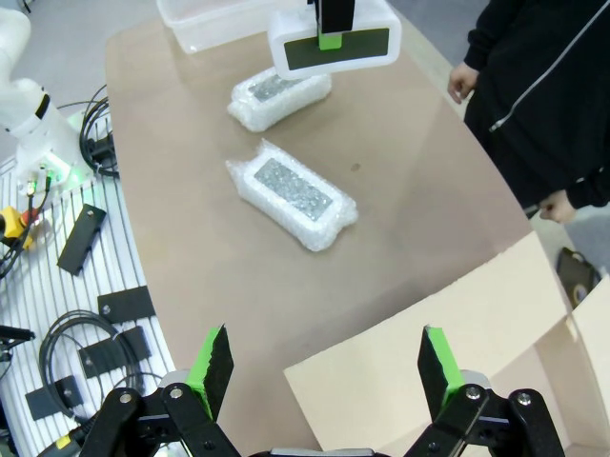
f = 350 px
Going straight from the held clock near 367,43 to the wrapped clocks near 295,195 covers 216 mm.
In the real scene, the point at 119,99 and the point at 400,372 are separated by 665 mm, point to point.
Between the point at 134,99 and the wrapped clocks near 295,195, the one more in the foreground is the wrapped clocks near 295,195.
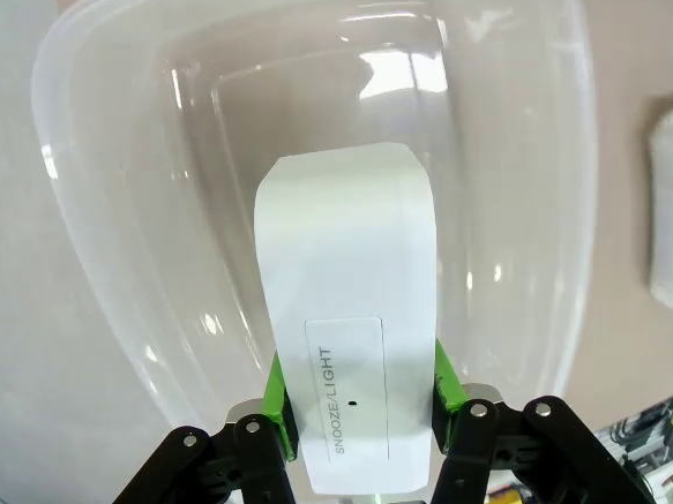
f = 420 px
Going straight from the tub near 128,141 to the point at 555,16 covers 264 mm.
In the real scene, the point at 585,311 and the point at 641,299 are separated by 70 mm, point to point.
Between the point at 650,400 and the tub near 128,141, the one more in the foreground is the tub near 128,141.
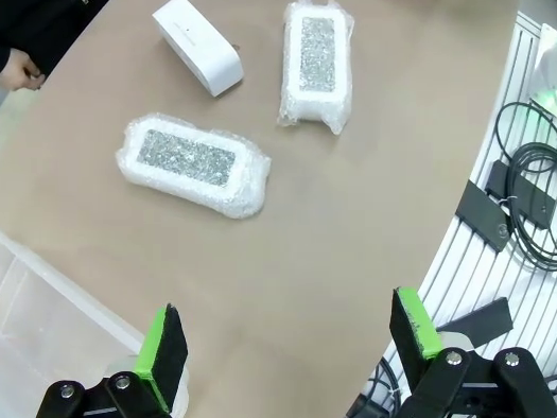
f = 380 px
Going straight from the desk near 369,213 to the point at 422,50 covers 253 mm.
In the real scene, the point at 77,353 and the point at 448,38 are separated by 675 mm, point to point.
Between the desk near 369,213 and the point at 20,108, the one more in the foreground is the desk near 369,213.
